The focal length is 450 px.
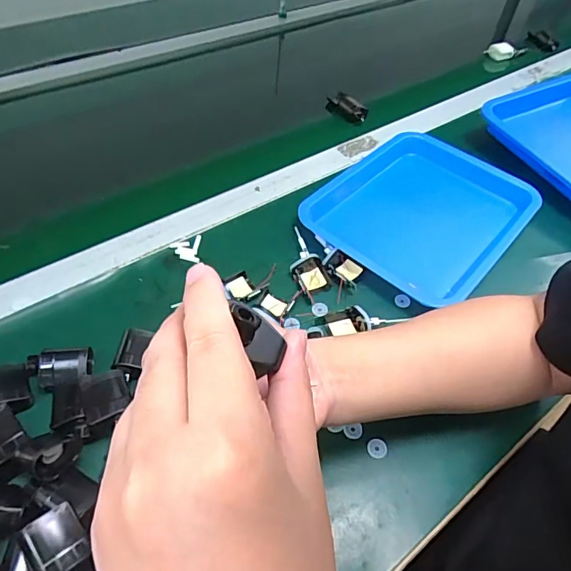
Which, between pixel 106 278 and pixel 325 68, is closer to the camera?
pixel 106 278

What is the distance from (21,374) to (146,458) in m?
0.344

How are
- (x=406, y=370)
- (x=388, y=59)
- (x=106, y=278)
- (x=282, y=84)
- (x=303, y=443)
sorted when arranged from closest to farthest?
(x=303, y=443)
(x=406, y=370)
(x=106, y=278)
(x=282, y=84)
(x=388, y=59)

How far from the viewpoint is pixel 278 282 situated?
1.683ft

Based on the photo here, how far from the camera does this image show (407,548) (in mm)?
353

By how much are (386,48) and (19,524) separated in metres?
1.397

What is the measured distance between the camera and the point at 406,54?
140.3cm

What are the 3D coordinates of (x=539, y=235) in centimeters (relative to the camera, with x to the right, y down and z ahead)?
(33.0, -6.6, 58.2)

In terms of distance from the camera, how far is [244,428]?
5.35 inches

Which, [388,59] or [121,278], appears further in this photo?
[388,59]

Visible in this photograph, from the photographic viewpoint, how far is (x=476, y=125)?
2.464 feet

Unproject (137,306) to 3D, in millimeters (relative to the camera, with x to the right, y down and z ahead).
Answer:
(-158, 23, 480)

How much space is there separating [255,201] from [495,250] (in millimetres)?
306

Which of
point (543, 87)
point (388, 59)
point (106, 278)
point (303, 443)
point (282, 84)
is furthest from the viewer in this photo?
point (388, 59)

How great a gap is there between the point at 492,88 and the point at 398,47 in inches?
24.19

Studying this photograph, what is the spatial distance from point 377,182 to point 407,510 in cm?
43.2

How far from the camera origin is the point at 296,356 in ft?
0.645

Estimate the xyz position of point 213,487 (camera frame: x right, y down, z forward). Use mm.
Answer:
(-20, 56, 124)

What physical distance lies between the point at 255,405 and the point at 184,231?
43.0 cm

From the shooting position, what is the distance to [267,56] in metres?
0.982

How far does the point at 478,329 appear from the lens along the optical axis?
0.374 meters

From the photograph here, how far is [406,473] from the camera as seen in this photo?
39.0cm

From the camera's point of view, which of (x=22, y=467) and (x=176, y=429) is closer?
(x=176, y=429)
